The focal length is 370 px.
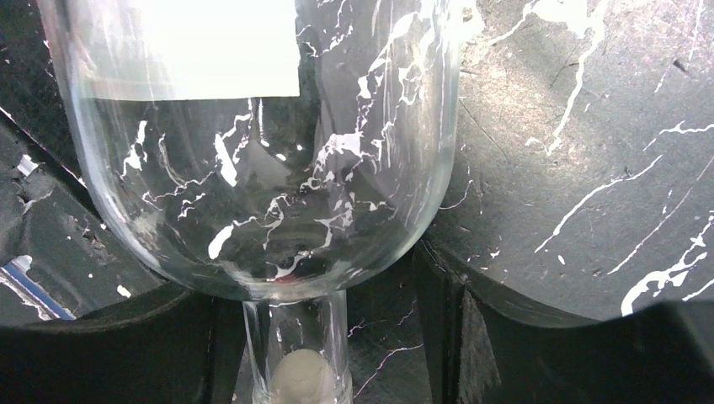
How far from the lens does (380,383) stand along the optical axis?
0.579 feet

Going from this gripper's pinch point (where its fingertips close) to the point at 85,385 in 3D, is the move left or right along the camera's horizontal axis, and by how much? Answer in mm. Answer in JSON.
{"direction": "left", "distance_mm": 34}

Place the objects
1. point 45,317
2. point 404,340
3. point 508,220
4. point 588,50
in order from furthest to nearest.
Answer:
point 45,317 → point 404,340 → point 508,220 → point 588,50

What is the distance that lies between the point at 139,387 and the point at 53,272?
0.177 m

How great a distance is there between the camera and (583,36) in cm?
12.1

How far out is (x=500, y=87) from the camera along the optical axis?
0.427ft

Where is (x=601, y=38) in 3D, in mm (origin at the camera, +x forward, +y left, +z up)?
(121, -82, 56)

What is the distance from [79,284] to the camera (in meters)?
0.192

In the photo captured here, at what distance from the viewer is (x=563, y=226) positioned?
0.141m

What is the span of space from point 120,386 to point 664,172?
6.71 inches

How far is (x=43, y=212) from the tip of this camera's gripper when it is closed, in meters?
0.154

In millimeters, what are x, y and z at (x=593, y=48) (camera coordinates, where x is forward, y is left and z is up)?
(122, -80, 53)

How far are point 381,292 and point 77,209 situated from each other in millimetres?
154

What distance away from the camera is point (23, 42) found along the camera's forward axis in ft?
0.506

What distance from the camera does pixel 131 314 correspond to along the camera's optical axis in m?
0.073

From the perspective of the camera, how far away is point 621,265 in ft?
0.464

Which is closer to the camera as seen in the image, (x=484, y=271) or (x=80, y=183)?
(x=484, y=271)

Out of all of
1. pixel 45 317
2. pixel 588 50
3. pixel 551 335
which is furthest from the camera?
pixel 45 317

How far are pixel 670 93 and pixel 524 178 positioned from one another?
5.3 centimetres

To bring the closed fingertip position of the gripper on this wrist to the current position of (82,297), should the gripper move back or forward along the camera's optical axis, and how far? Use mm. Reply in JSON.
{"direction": "forward", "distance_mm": 44}

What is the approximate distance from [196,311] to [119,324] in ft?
0.083

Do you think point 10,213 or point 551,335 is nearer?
point 551,335

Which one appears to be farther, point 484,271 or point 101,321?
point 484,271

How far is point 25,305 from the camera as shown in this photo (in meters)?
0.196

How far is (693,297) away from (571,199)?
63 mm

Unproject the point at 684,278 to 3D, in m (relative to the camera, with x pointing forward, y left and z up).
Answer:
(0.139, -0.126, -0.028)

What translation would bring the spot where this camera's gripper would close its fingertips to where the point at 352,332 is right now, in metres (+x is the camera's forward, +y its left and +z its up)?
(0.021, -0.005, -0.042)
